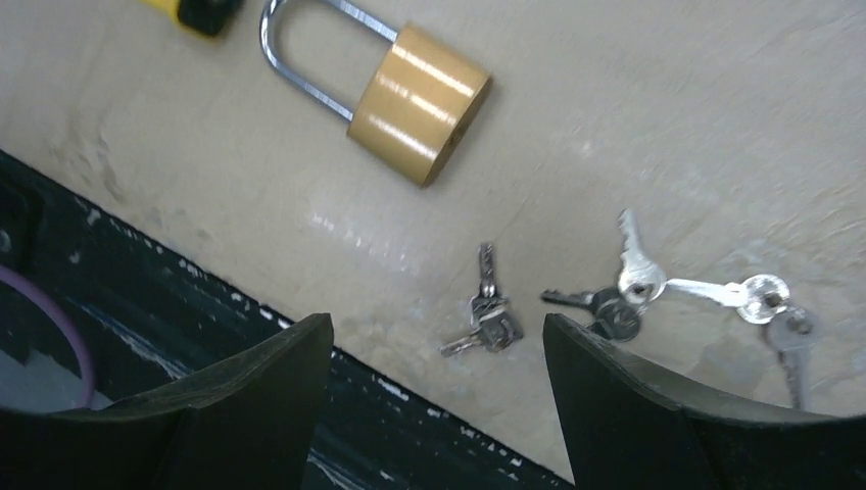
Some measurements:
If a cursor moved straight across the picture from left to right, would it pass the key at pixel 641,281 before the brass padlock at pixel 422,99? no
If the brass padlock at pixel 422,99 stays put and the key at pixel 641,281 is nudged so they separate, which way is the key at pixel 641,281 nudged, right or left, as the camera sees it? right
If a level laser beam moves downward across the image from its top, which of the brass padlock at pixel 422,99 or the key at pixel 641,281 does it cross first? the brass padlock
